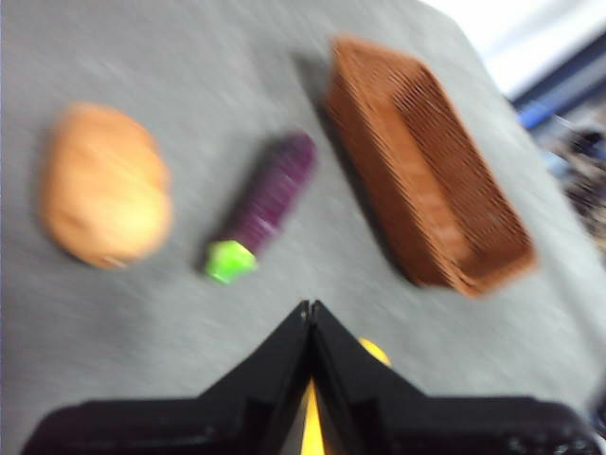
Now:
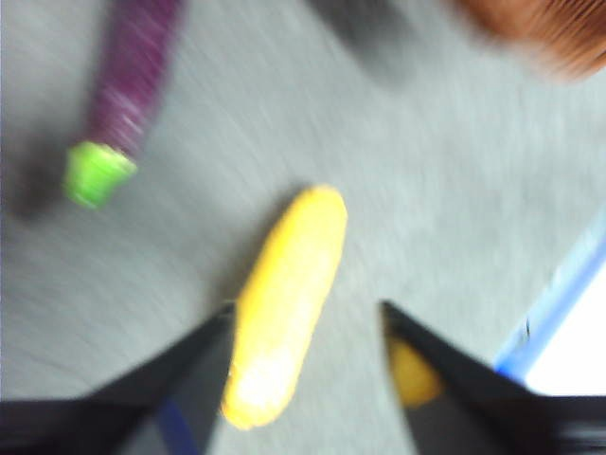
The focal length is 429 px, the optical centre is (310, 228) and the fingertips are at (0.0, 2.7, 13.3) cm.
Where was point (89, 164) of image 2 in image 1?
[230, 253]
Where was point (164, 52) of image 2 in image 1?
[289, 198]
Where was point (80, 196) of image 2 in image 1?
[217, 275]
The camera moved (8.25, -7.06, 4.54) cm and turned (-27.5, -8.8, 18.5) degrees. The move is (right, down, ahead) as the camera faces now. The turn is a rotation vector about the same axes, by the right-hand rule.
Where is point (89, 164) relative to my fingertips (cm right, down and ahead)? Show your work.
Match in image 1: (230, 253)
Lens distortion: small
Without the rotation = (230, 253) rotated by (27.5, 8.8, -18.5) degrees = (271, 56)
Disparity in x = 271 - 89 = 182 px
Pixels from centre = 271 - 310 = -39 px
Depth = (focal length * move right - pixels from centre * move ahead) / disparity = (429 * 8.25 - (-39) * 4.54) / 182 = (3539.25 - (-177.06)) / 182 = 3716.31 / 182 = 20.4 cm
Right of the camera = (x - centre x) * depth / focal length = (89 - 310) * 20.4 / 429 = -10.5 cm
Down from the camera = (y - centre y) * depth / focal length = (164 - 228) * 20.4 / 429 = -3.0 cm
From the fingertips = (right, down, depth) - fingertips = (-10.5, -3.0, 20.4) - (0.0, 2.7, 13.3) = (-10.5, -5.7, 7.1) cm
Between the fingers? no
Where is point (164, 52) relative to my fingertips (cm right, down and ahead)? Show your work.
Match in image 1: (289, 198)
Lens distortion: small
Without the rotation = (289, 198) rotated by (27.5, 8.8, -18.5) degrees = (310, -33)
Disparity in x = 310 - 164 = 146 px
Pixels from centre = 310 - 310 = 0 px
Depth = (focal length * move right - pixels from centre * move ahead) / disparity = (429 * 8.25 - 0 * 4.54) / 146 = (3539.25 - 0) / 146 = 3539.25 / 146 = 24.2 cm
Right of the camera = (x - centre x) * depth / focal length = (164 - 310) * 24.2 / 429 = -8.2 cm
Down from the camera = (y - centre y) * depth / focal length = (52 - 228) * 24.2 / 429 = -9.9 cm
From the fingertips = (right, down, depth) - fingertips = (-8.2, -9.9, 24.2) - (0.0, 2.7, 13.3) = (-8.2, -12.6, 10.9) cm
Between the fingers? no
